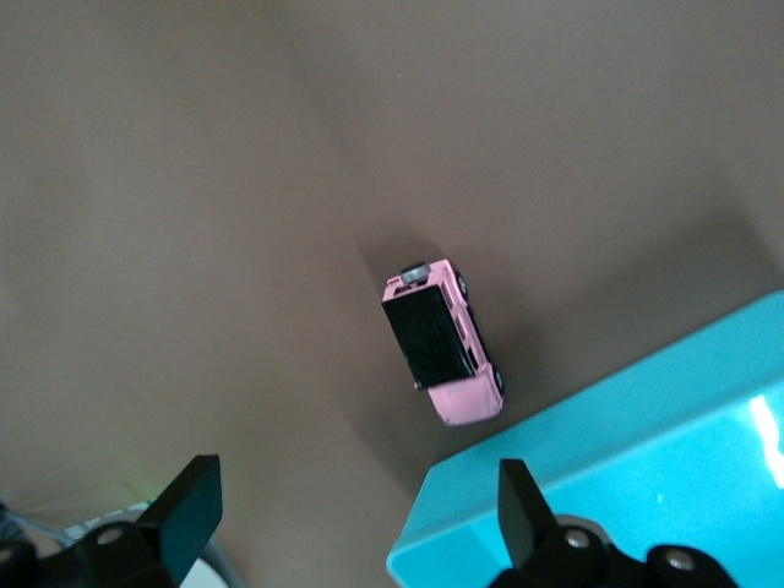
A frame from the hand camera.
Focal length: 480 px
In the gripper's own frame, the cyan plastic bin located at (698, 472)'s up/down displacement from the approach line is 9.4 centimeters down.
To reach the tiny pink jeep toy located at (425, 299), the hand has to go right.
The axial distance from the jaws to the tiny pink jeep toy located at (425, 299) is 15.8 centimeters.
